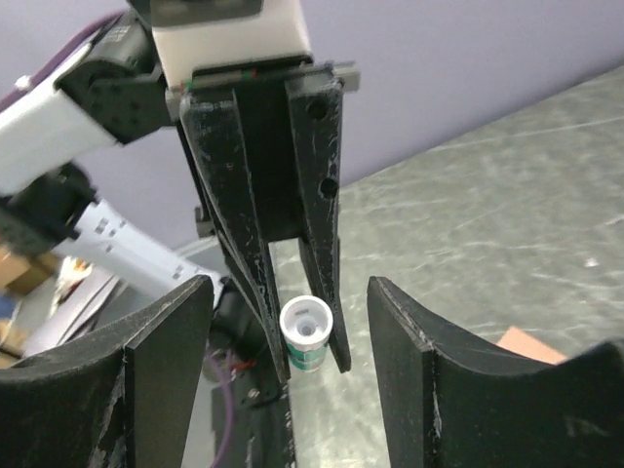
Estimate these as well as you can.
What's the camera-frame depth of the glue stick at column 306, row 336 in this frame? 16 cm
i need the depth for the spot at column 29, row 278 255 cm
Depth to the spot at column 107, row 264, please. 47 cm
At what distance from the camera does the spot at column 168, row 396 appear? 10 cm
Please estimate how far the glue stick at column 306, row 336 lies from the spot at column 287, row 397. 48 cm
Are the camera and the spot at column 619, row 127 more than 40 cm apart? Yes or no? yes
